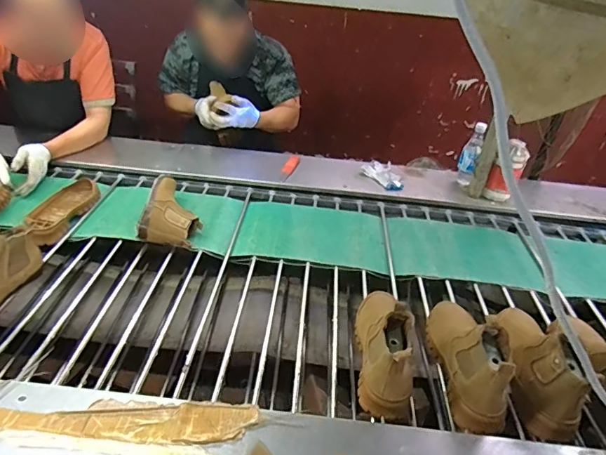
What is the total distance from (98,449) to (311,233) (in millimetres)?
745

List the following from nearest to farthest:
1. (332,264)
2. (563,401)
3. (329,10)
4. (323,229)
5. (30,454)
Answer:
1. (30,454)
2. (563,401)
3. (332,264)
4. (323,229)
5. (329,10)

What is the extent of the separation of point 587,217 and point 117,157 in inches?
60.11

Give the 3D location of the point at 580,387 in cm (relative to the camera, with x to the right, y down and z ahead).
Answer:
(44.7, 25.9, 74.1)

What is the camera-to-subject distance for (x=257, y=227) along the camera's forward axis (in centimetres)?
125.5

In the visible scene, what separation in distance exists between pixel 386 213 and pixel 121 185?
2.670 ft

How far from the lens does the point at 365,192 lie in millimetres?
1443

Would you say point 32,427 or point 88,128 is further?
point 88,128

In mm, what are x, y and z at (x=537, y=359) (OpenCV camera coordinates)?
(417, 234, 816)

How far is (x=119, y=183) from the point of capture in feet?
4.490

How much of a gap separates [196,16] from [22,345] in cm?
110.2

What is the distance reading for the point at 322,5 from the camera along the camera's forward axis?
95.87 inches

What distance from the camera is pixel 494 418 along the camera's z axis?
78.3 cm

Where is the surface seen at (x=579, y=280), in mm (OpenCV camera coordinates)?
(724, 139, 1203)

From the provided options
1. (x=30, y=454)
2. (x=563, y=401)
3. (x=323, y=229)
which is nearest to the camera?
(x=30, y=454)

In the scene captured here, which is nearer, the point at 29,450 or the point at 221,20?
the point at 29,450

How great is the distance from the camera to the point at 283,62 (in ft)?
5.662

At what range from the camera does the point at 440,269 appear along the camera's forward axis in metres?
1.177

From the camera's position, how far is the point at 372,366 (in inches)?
30.93

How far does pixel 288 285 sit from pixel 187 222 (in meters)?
0.457

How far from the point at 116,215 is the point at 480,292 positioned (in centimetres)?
100.8

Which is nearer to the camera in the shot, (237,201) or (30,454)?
(30,454)

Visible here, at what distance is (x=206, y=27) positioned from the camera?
4.801ft
